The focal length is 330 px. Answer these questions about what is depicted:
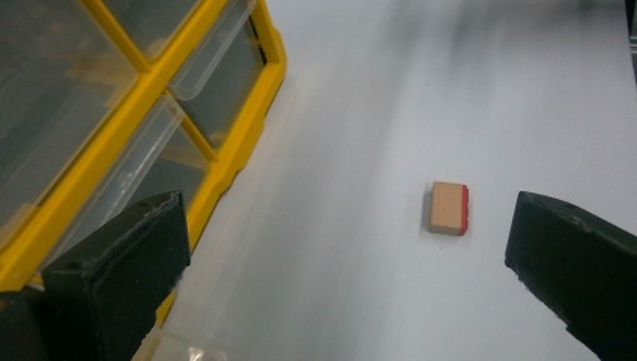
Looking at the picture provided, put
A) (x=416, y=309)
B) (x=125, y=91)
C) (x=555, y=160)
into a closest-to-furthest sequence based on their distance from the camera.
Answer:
(x=125, y=91)
(x=416, y=309)
(x=555, y=160)

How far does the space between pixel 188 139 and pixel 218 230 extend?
80mm

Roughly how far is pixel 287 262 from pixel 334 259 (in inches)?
1.39

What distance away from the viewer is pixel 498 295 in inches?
8.32

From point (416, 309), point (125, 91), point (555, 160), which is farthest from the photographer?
point (555, 160)

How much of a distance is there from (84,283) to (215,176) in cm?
22.2

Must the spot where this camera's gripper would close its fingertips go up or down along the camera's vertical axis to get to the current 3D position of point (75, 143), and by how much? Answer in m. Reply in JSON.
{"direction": "up", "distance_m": 0.026}

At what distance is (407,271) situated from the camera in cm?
22.9

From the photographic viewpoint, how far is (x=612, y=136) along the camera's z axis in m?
0.254

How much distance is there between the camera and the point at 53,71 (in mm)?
156

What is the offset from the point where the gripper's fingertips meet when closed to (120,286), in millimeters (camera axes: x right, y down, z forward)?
(-46, 12, -53)

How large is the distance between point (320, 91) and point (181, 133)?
0.504 feet

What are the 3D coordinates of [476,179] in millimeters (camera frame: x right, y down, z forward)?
(124, -1, 254)

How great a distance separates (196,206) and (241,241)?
45 mm

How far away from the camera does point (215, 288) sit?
245 millimetres

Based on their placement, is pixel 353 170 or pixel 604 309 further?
pixel 353 170

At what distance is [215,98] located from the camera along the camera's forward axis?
26.0cm

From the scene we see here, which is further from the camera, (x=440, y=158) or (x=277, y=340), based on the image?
(x=440, y=158)

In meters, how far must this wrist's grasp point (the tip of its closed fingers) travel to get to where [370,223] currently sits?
0.143

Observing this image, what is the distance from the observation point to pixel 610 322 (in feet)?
0.212

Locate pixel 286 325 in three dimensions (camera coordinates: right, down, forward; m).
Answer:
(-0.022, 0.100, 0.224)

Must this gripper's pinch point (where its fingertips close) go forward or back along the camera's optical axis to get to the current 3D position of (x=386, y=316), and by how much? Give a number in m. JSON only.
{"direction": "forward", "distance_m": 0.103}

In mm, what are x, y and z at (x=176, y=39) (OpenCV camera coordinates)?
(-91, -90, 207)

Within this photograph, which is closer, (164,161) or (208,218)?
(164,161)

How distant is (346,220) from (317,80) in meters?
0.161

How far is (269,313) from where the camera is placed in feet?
0.753

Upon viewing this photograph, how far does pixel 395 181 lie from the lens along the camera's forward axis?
0.266 meters
